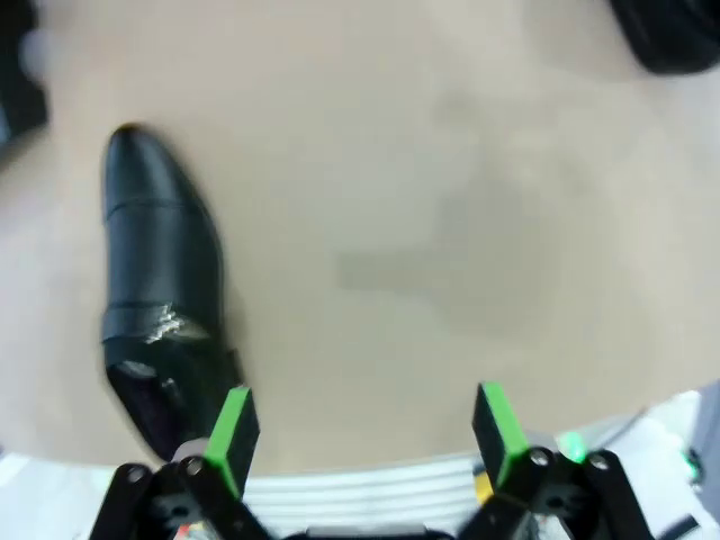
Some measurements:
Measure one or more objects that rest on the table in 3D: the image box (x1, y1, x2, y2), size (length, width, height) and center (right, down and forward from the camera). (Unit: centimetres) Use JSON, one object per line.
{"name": "black leather shoe", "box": [102, 125, 241, 460], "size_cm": [24.2, 7.8, 9.5], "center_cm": [-14.6, 0.8, 27.3]}

